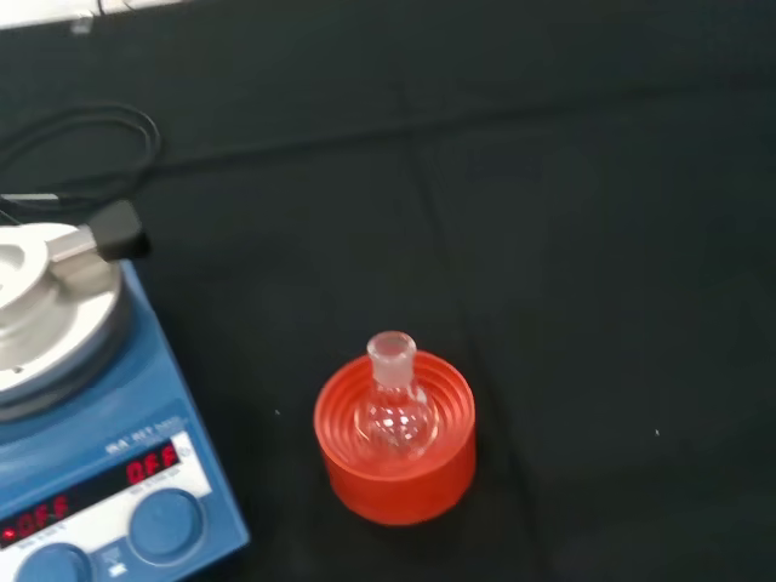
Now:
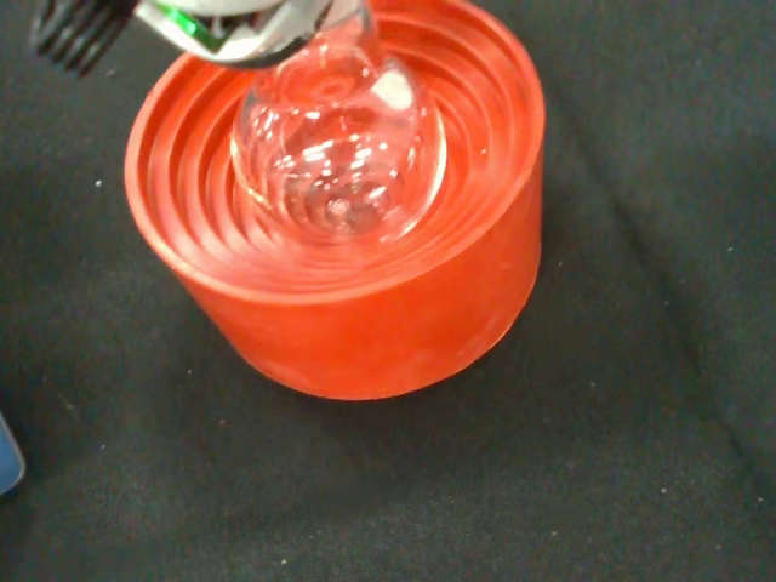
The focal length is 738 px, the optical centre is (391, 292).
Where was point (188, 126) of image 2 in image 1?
[337, 402]
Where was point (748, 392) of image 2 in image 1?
[552, 538]
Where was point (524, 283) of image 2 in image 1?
[465, 481]
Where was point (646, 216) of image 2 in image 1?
[522, 456]
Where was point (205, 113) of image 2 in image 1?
[344, 397]
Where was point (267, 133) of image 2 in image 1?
[370, 411]
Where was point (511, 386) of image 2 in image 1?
[456, 525]
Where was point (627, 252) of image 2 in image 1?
[512, 472]
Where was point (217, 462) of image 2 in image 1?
[329, 545]
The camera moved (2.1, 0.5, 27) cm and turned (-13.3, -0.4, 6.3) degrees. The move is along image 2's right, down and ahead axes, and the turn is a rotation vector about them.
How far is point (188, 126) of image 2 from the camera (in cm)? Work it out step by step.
In image 1: (337, 402)
Lens distortion: small
With the camera's turn undone = (337, 402) rotated by (13.3, 0.4, -6.3) degrees = (346, 235)
Parallax in x = 346 - 188 = 158 px
Pixels from centre = 346 - 391 = -45 px
Depth = (focal length * move right - pixels from centre * move ahead) / parallax = (738 * 2.1 - (-45) * 27) / 158 = (1549.8 - (-1215)) / 158 = 2764.8 / 158 = 17.5 cm
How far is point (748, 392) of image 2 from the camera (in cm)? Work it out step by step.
In image 1: (552, 538)
Lens distortion: small
With the camera's turn undone = (552, 538) rotated by (13.3, 0.4, -6.3) degrees = (566, 341)
Parallax in x = 566 - 748 = -182 px
Pixels from centre = 566 - 391 = 175 px
Depth = (focal length * move right - pixels from centre * move ahead) / parallax = (738 * 2.1 - 175 * 27) / (-182) = (1549.8 - 4725) / (-182) = -3175.2 / (-182) = 17.4 cm
